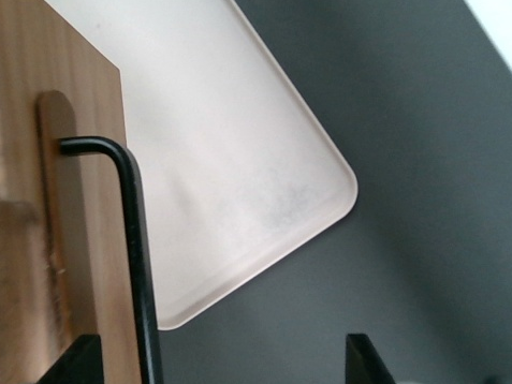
Is the handle near <141, 285> right of the gripper or left of it?
1) left
2) right
1
Guess how far the handle near <141, 285> is from the lens.
1) 172 millimetres
2) 357 millimetres
3) 739 millimetres
1
